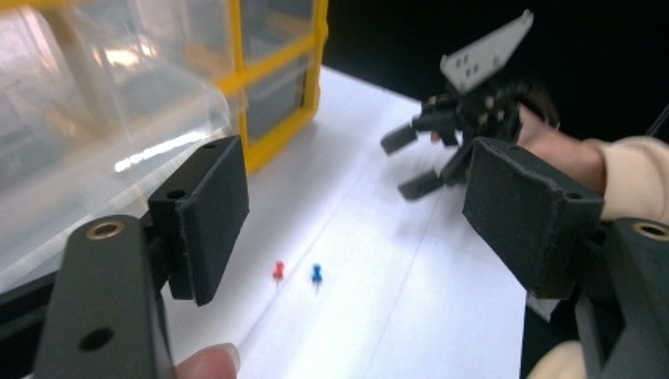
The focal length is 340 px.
> Checking: how far is the small red push pin at pixel (278, 270) from my camera right now in cm?
30.2
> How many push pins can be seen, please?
There are two push pins.
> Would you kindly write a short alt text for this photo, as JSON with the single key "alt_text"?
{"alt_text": "Wrist-camera view of a white work surface with small items, a yellow-framed storage unit and a second gripper in the background"}
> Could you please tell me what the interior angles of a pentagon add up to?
The interior angles of a pentagon add up to 540 degrees.
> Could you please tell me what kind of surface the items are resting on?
They are resting on a smooth white tabletop.
> Of the spot at pixel (289, 330) and the spot at pixel (250, 98), which sits deeper in the scene?
spot at pixel (250, 98)
> How far does the small blue push pin at pixel (316, 273) lie from the point of view of this shot in cm?
30.5
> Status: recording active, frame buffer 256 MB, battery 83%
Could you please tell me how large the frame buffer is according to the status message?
256 MB
